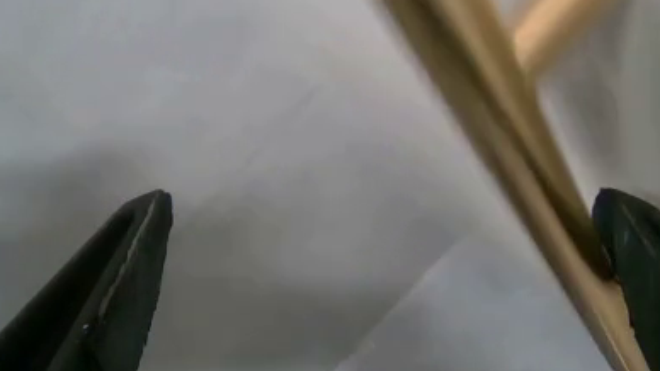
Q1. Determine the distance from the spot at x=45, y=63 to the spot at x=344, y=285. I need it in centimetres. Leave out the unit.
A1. 45.7

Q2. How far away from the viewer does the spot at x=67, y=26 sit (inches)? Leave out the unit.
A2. 18.4

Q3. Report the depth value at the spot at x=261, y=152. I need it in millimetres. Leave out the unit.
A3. 604

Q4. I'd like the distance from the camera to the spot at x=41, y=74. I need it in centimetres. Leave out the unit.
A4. 47.8

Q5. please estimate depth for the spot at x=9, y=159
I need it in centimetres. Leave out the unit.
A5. 50.7

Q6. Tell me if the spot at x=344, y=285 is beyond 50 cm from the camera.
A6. yes

